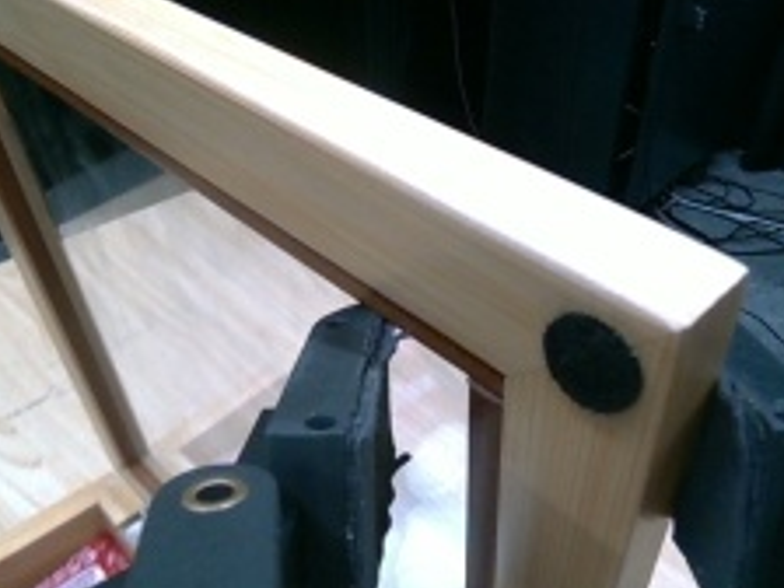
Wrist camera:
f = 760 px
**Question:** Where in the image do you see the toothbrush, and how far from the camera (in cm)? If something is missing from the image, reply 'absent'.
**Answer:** absent

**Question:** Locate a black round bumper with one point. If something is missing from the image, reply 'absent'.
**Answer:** (x=589, y=362)

